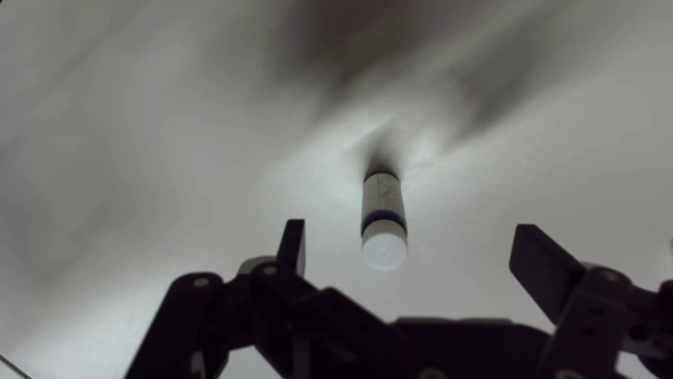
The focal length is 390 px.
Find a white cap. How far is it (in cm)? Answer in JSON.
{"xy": [384, 236], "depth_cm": 17.7}
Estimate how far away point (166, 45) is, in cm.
22.4
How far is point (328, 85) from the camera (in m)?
0.226
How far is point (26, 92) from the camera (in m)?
0.243
